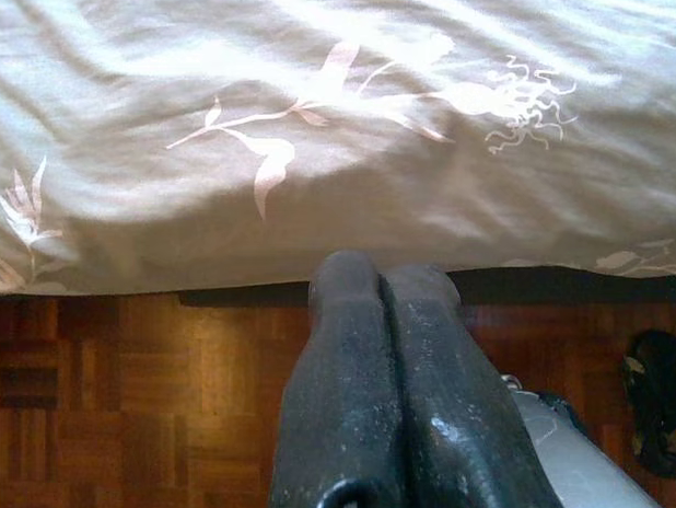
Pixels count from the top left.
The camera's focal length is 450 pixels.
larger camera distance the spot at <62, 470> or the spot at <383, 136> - The spot at <62, 470>
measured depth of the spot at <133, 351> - 813mm
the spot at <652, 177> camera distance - 261mm
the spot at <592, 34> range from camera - 253mm
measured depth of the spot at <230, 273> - 355mm
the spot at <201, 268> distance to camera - 351mm
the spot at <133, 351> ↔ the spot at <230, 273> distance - 566mm
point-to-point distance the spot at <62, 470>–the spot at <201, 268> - 752mm
